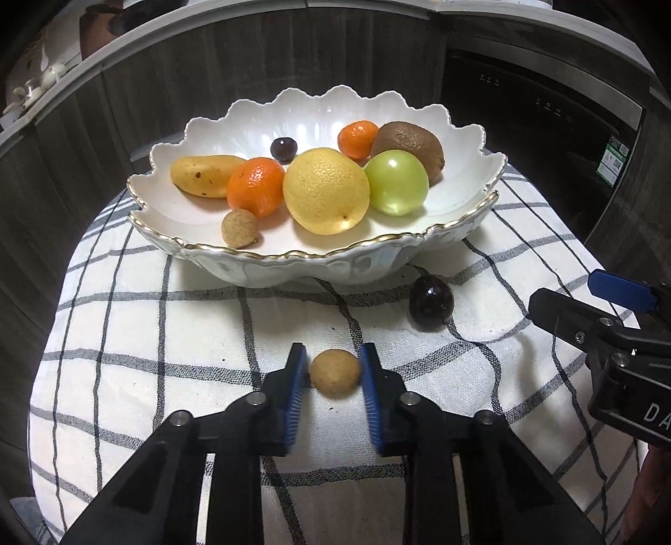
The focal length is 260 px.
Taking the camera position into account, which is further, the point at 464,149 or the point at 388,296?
the point at 464,149

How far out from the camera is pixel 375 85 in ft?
1.896

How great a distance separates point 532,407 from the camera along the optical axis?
100mm

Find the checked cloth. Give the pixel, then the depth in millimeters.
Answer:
[168,336], 134 millimeters

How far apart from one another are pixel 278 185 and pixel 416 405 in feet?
0.496

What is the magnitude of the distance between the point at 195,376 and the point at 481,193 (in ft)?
0.617

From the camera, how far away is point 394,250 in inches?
3.58

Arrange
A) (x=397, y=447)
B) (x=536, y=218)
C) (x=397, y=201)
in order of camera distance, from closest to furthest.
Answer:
(x=397, y=447), (x=397, y=201), (x=536, y=218)

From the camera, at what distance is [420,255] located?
168 mm

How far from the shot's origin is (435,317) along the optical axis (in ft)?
0.423

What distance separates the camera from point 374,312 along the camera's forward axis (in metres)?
0.144

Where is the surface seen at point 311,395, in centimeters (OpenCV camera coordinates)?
(-1.0, 5.3, 11.5)

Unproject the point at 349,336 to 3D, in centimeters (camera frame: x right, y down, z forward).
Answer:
(0.9, 2.7, 13.5)

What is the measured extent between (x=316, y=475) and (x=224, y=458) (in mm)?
60

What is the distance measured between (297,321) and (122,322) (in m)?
0.131

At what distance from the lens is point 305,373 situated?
0.113 m

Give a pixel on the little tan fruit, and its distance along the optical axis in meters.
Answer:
(336, 373), 0.107 meters

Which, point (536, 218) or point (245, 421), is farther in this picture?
point (536, 218)

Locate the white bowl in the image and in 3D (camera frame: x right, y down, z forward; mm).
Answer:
(294, 264), at (-14, -8, 96)

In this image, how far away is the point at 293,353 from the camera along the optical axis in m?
0.112
